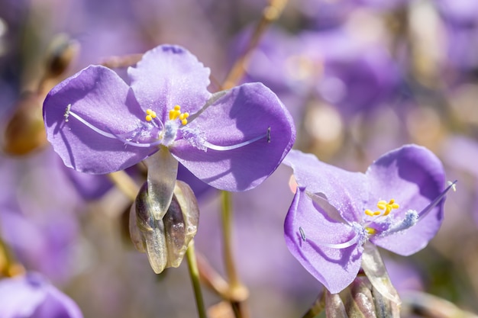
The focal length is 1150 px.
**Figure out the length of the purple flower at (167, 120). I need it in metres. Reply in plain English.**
0.021 meters.

